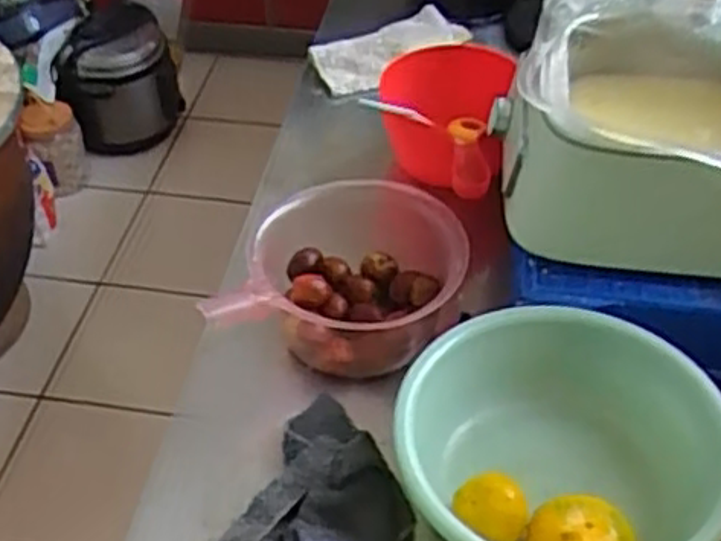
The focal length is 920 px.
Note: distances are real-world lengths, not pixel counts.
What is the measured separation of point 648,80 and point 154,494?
54.1 centimetres

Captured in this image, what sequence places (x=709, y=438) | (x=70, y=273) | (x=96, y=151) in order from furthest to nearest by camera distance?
(x=96, y=151)
(x=70, y=273)
(x=709, y=438)

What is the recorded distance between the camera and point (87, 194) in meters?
2.25

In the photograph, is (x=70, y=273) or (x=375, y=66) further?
(x=70, y=273)

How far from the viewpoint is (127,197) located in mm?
2268

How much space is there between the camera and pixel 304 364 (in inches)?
30.12

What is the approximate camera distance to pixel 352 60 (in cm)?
109.0

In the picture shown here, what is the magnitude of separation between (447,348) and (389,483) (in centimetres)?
10.9

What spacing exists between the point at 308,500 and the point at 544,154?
304 mm

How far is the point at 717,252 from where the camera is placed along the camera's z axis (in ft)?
2.27

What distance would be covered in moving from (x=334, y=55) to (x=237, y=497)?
2.015 ft

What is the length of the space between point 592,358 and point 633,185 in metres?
0.13

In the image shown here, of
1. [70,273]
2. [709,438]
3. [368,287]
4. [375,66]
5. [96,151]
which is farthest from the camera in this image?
[96,151]

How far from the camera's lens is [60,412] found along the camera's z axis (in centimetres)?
180.5

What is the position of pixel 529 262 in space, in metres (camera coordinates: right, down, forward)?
(0.134, -0.006, 0.733)

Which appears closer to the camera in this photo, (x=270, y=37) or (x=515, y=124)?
(x=515, y=124)

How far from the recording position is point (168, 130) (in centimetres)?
231.4

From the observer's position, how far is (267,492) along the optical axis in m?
0.65

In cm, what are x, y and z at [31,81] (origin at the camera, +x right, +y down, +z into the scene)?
(-87.2, -50.0, 242.9)

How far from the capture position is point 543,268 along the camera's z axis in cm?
73.1

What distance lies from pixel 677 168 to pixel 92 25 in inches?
95.73

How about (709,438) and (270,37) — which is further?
(270,37)

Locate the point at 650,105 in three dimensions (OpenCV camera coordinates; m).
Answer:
(0.261, -0.148, 0.836)
